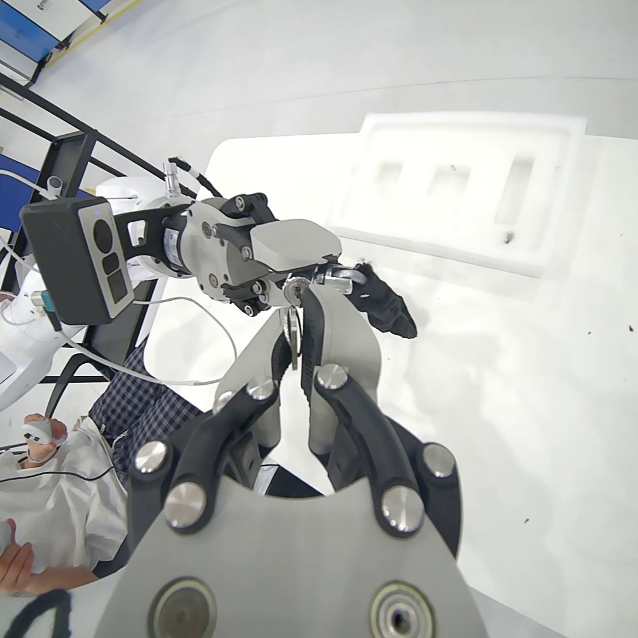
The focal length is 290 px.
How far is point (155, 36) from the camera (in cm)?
232.8
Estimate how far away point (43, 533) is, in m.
0.573
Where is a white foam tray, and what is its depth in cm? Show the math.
Pixel: (466, 186)
Edges: (357, 155), (564, 198)
Apparent size = √((564 − 357)² + (198 − 155)²) = 211 px
Actual size ≈ 29.8 cm
Depth = focal length × actual size ÷ apparent size = 290 × 29.8 ÷ 211 = 41.0 cm
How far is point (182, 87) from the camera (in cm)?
193.5
